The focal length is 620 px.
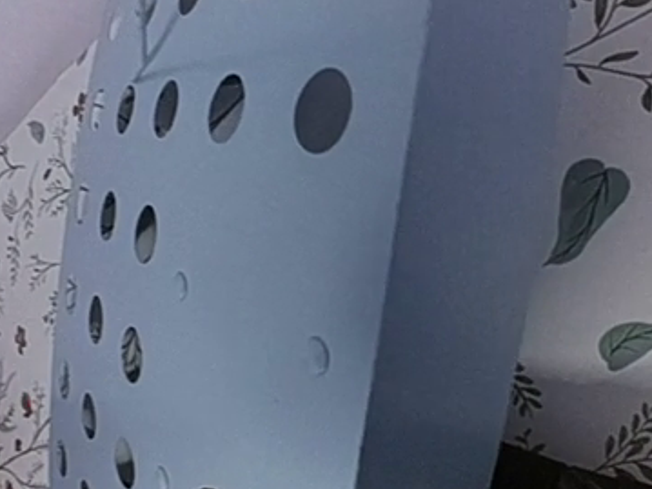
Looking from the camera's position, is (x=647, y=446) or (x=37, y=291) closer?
(x=647, y=446)

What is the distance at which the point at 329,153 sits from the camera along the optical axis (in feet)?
0.44

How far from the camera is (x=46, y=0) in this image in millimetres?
306

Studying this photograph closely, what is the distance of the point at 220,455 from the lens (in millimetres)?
163

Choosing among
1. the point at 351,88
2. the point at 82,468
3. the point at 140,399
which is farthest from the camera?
the point at 82,468

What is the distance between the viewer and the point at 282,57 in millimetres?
150

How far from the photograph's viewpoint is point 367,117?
124mm

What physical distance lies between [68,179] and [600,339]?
282 mm

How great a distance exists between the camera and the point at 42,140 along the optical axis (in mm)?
350

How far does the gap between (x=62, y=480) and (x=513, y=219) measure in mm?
282

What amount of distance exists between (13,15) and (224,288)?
250 millimetres

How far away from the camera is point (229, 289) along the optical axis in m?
0.16

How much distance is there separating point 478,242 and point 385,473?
0.115 feet

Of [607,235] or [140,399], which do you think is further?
[140,399]

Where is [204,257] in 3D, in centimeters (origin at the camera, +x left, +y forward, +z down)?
(3.4, 17.3, 0.4)

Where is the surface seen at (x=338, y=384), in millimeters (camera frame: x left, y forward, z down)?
(-2, 127, 29)

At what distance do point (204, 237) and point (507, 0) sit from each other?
11.7cm

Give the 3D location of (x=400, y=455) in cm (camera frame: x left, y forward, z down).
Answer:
(-1.0, 8.4, 3.0)

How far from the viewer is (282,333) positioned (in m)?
0.14

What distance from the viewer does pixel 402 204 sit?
0.08 m

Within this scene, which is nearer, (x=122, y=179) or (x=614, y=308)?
(x=614, y=308)

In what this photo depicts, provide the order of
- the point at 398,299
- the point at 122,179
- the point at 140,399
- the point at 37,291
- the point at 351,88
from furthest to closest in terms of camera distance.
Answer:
the point at 37,291
the point at 122,179
the point at 140,399
the point at 351,88
the point at 398,299

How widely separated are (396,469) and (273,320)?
6.7 centimetres
